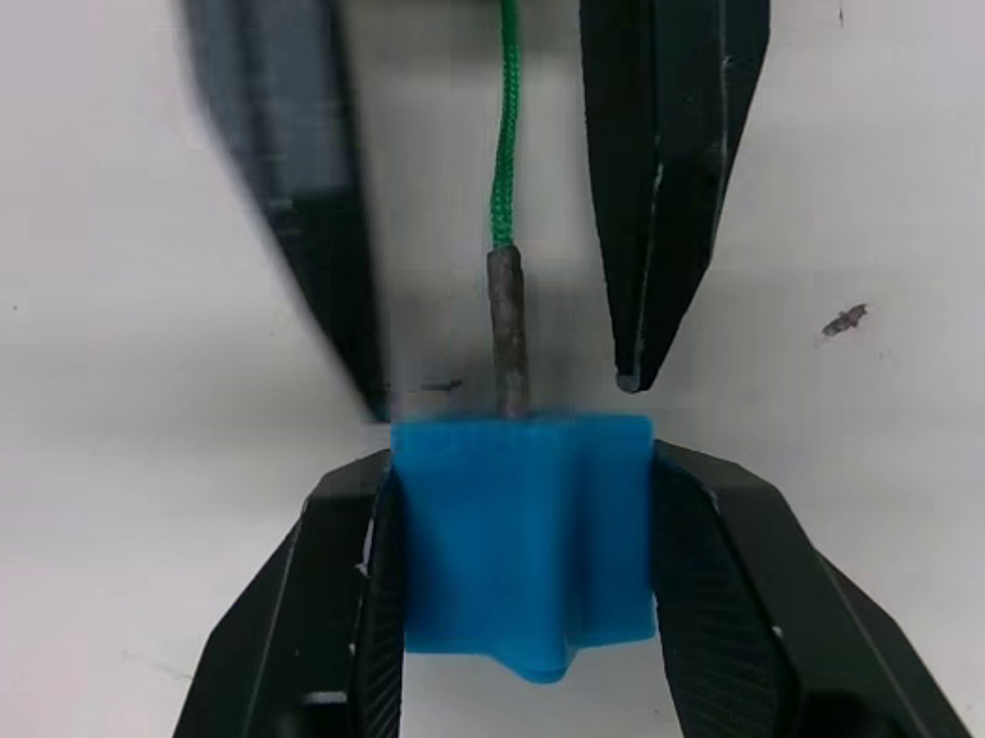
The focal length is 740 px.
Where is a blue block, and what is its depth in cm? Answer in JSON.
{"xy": [517, 536], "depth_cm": 8.2}
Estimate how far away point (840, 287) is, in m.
0.104
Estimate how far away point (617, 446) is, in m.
0.086
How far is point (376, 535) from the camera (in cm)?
7.2
